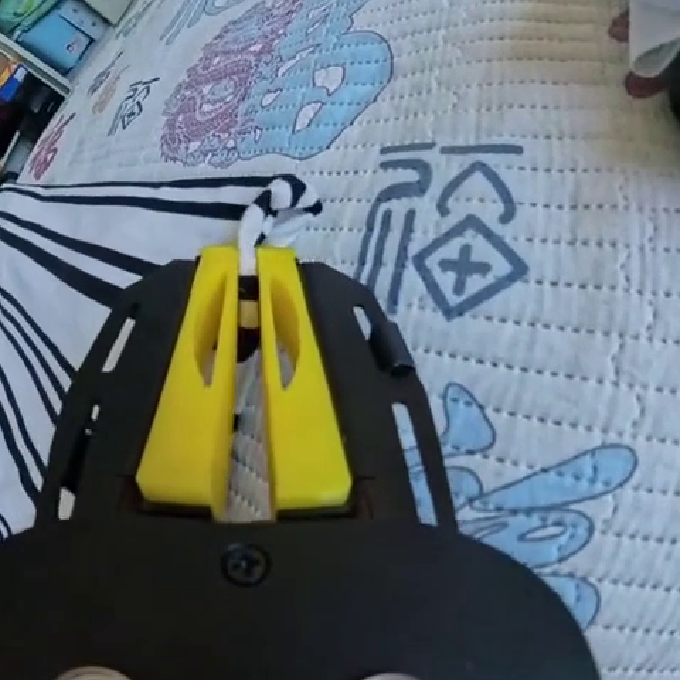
How far from the spot at (x=377, y=456) is the spot at (x=325, y=238)?
1) 12.4 centimetres
2) 18.1 centimetres
3) 8.5 centimetres
4) 26.3 centimetres
Answer: 1
Along the viewing direction, how far away is the spot at (x=242, y=80)?
1) 16.3 centimetres
2) 23.2 centimetres
Answer: 2
quick check: the spot at (x=46, y=72) or the spot at (x=6, y=272) closer to cam?
1) the spot at (x=6, y=272)
2) the spot at (x=46, y=72)
Answer: 1
Does the spot at (x=377, y=456) lie beyond 20 centimetres of the camera?
1) Yes
2) No
Answer: 2
For this image, determine the depth of the spot at (x=325, y=238).
1) 17.6 centimetres
2) 8.2 centimetres
Answer: 1
What is the distance between the spot at (x=425, y=6) and the spot at (x=6, y=272), measured point to point?
1) 22.1 centimetres
2) 4.9 centimetres
3) 47.1 centimetres
4) 10.4 centimetres
Answer: 3
Tell me the distance from the viewpoint to the spot at (x=194, y=95).
1) 37.5 centimetres
2) 25.7 centimetres
Answer: 2
At what distance from the camera does the spot at (x=425, y=6) appear?
1) 8.6 centimetres
2) 68.7 centimetres
3) 17.2 centimetres
4) 34.4 centimetres
Answer: 3
